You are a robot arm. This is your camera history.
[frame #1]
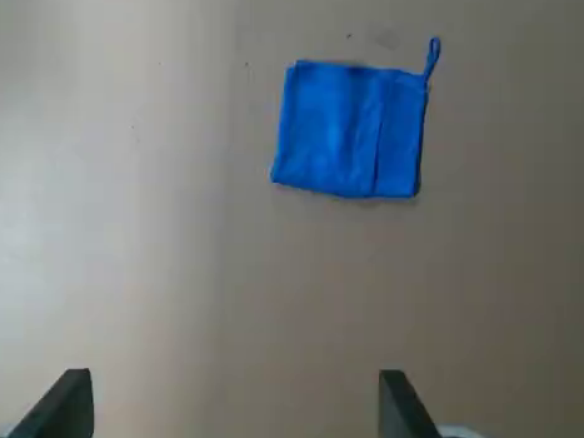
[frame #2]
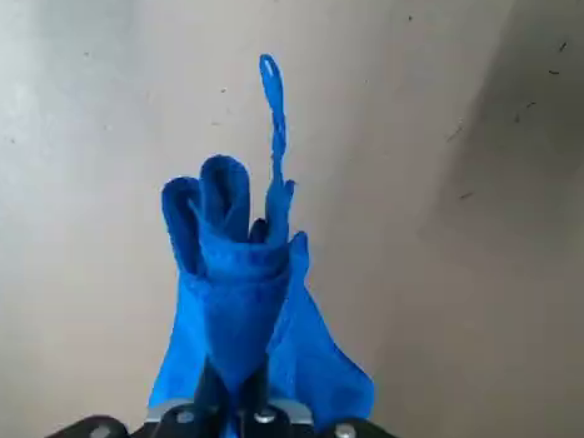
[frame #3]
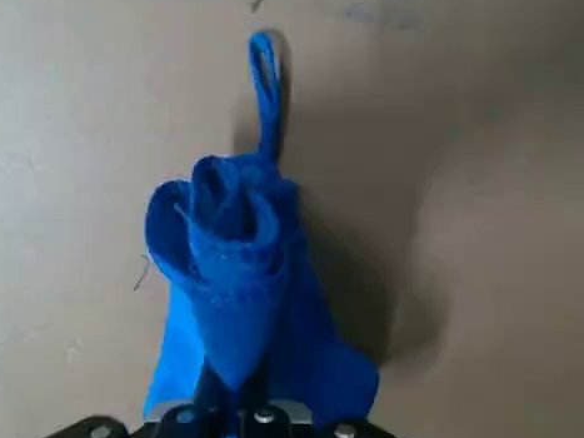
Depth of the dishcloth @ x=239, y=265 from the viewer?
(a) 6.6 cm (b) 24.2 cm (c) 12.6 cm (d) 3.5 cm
(c)
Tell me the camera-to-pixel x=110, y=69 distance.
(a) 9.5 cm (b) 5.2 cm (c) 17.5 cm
(c)
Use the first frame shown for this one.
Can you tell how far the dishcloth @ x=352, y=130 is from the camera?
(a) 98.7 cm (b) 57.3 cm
(b)
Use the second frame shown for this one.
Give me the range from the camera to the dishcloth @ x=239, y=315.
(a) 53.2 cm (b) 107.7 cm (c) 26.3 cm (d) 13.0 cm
(d)
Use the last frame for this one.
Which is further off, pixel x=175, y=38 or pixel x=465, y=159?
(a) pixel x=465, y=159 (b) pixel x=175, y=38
(a)
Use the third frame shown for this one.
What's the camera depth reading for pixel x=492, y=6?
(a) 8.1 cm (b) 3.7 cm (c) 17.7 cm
(c)
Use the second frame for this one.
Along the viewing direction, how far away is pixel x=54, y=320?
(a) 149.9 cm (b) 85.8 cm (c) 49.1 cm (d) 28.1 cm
(c)
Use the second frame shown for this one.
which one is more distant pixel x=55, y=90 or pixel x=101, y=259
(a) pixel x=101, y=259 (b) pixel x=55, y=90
(a)
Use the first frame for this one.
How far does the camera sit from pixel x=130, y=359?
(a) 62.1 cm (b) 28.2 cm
(a)
